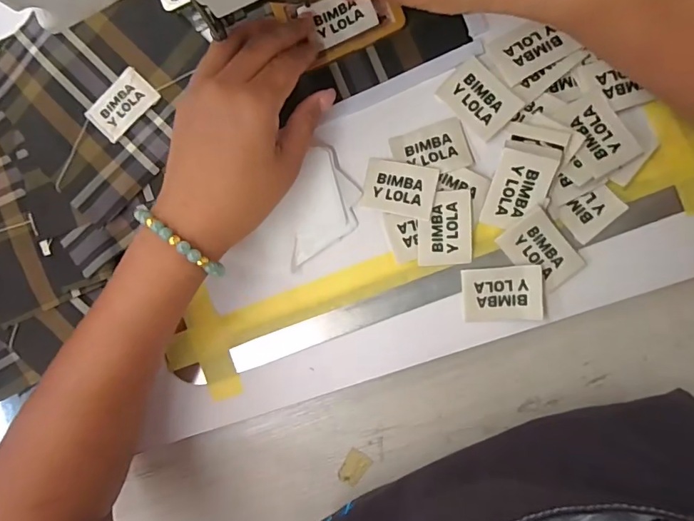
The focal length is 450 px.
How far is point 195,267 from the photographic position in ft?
0.857

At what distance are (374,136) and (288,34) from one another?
8.3cm

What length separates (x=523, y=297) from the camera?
289mm

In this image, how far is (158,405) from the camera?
325 millimetres

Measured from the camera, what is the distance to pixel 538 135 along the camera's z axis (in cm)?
28.5

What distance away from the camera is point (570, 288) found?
0.290 metres

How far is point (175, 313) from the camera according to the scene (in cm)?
27.1

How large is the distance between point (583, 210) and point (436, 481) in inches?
7.37

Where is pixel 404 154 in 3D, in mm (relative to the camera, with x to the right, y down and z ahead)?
(39, -72, 305)

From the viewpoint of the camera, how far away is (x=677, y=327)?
0.299 meters

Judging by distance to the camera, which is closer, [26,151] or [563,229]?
[563,229]

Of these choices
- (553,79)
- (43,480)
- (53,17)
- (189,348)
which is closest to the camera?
(53,17)

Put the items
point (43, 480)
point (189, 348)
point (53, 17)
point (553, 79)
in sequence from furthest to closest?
point (189, 348), point (553, 79), point (43, 480), point (53, 17)

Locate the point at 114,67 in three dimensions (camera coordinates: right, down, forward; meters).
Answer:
(-0.173, -0.144, 0.337)

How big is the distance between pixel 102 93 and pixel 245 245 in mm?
161

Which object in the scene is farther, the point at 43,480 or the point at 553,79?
the point at 553,79

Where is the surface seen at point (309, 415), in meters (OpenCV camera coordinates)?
(-0.028, 0.114, 0.331)

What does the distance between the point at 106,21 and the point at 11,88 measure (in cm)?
9.2

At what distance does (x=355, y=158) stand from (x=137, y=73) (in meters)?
0.175

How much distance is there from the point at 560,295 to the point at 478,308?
0.052 meters

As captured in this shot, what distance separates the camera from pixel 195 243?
0.852 feet

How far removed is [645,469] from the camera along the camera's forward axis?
0.661 feet
